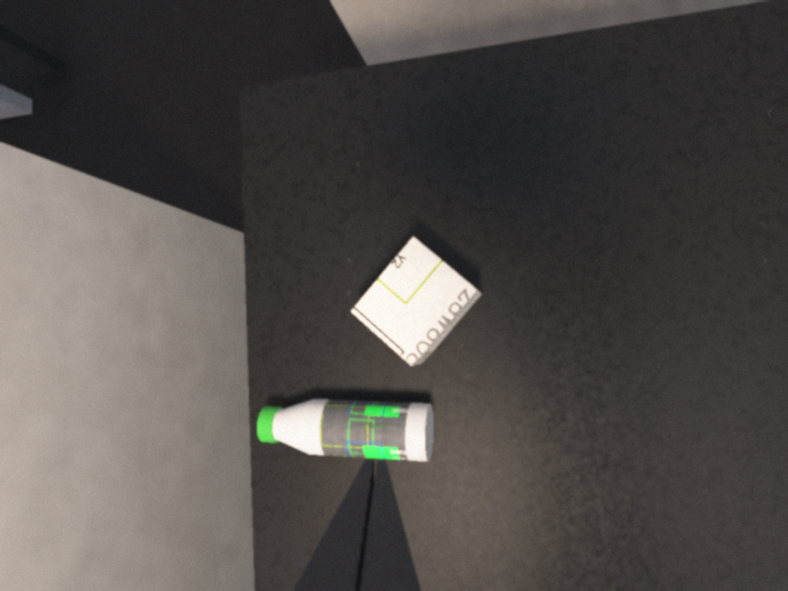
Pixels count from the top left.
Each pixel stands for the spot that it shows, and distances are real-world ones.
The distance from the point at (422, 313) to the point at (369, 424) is 9.7 cm.
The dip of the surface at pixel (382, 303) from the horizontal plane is 0°.
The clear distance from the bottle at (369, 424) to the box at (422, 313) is 3.2 cm.
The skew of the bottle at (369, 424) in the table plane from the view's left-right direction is 1°.
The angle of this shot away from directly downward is 13°.
